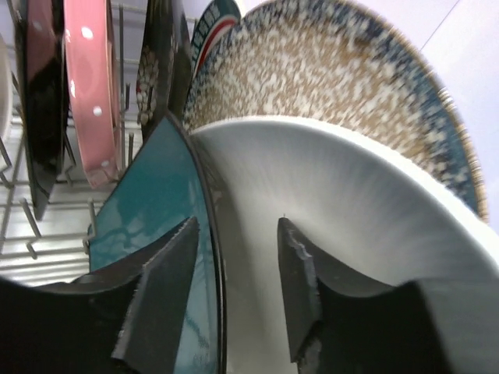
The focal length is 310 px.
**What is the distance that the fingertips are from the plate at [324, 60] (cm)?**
I'd put it at 10.7 cm.

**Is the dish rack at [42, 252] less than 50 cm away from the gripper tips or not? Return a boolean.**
True

